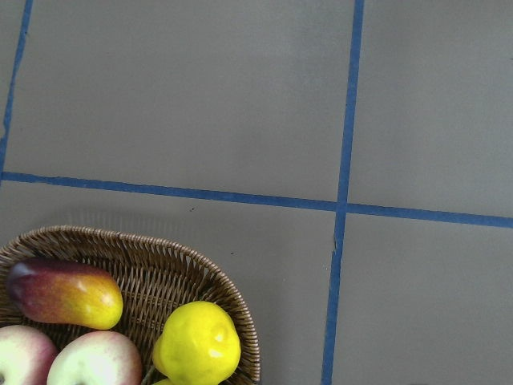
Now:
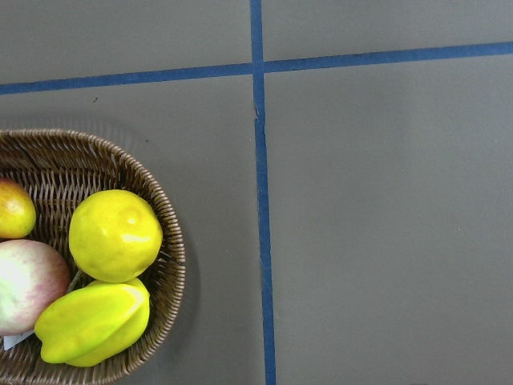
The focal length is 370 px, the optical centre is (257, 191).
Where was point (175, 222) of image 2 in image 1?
[256, 342]
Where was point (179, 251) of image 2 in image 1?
[256, 370]
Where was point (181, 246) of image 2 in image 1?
[258, 366]
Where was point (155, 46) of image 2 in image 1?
[253, 173]
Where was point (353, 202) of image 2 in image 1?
[414, 342]
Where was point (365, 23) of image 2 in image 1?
[441, 186]
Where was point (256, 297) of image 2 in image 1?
out of view
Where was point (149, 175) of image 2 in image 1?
[239, 295]
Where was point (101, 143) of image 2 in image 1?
[201, 259]
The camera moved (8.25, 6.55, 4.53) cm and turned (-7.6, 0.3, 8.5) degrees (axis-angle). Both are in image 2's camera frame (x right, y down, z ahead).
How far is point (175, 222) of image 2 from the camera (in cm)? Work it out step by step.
Same point in image 1: (256, 342)
Lens distortion: small
Without the rotation = (256, 342) rotated by (7.6, -0.3, -8.5) degrees = (272, 286)
Shift in x = 272 − 175 = 97 px
Pixels from centre = 272 − 257 = 15 px
Depth = (focal length × move right − pixels from centre × move ahead) ÷ shift = (370 × 8.25 − 15 × 4.53) ÷ 97 = (3052.5 − 67.95) ÷ 97 = 2984.55 ÷ 97 = 30.8 cm
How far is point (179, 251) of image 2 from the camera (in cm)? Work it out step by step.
Same point in image 1: (256, 370)
Lens distortion: small
Without the rotation = (256, 370) rotated by (7.6, -0.3, -8.5) degrees = (276, 311)
Shift in x = 276 − 179 = 97 px
Pixels from centre = 276 − 257 = 19 px
Depth = (focal length × move right − pixels from centre × move ahead) ÷ shift = (370 × 8.25 − 19 × 4.53) ÷ 97 = (3052.5 − 86.07) ÷ 97 = 2966.43 ÷ 97 = 30.6 cm
